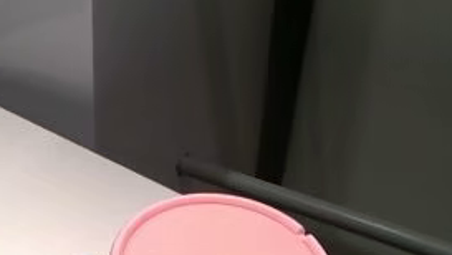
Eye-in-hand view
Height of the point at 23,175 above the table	0.00 m
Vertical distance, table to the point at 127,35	0.06 m
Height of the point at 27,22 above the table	0.07 m
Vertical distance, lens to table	0.25 m
